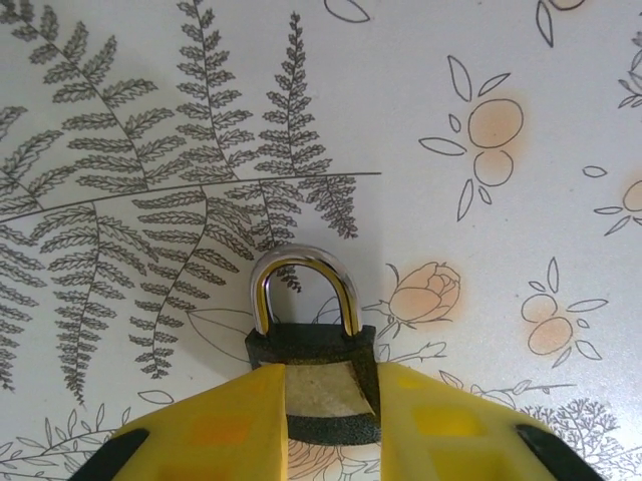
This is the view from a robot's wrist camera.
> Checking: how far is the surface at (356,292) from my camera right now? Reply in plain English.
Relative to the camera, the surface at (356,292) sits at a depth of 3.8in.
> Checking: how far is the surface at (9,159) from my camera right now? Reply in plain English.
Relative to the camera, the surface at (9,159) sits at a depth of 3.3in.
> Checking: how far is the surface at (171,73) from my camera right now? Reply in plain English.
Relative to the camera, the surface at (171,73) sits at a depth of 3.2in.
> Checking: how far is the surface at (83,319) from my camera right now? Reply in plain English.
Relative to the camera, the surface at (83,319) sits at a depth of 3.9in.
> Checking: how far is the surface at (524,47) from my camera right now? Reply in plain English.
Relative to the camera, the surface at (524,47) sits at a depth of 3.3in.
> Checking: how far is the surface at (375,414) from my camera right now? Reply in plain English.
Relative to the camera, the surface at (375,414) sits at a depth of 4.0in.
